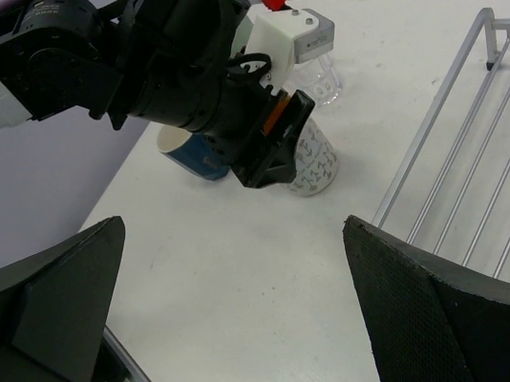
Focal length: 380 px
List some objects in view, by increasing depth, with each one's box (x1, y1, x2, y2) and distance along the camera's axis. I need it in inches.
white patterned cup: [286, 118, 339, 197], 17.9 in
blue mug: [157, 125, 229, 180], 21.4 in
clear glass cup: [285, 53, 342, 106], 21.8 in

